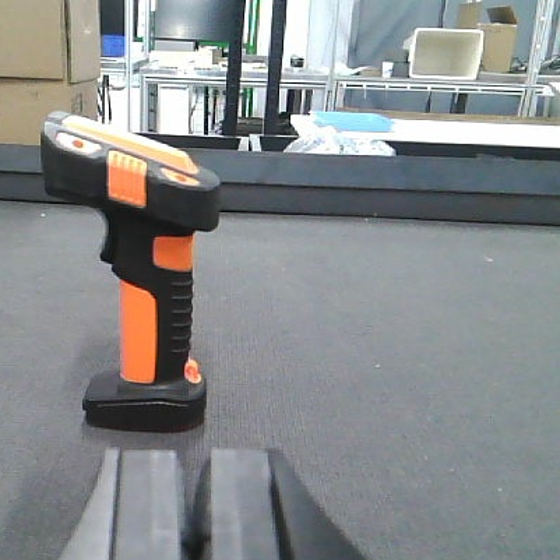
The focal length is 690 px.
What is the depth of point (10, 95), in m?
0.953
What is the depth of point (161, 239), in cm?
39.6
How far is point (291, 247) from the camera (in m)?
0.808
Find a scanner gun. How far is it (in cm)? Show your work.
Pixel: (143, 281)
Edge pixels: (130, 133), (130, 428)
Apparent span = 428 - 133 = 295 px
True span ≈ 17.8 cm
Distance from the camera = focal length · true span / apparent span = 690 · 17.8 / 295 = 41.6 cm
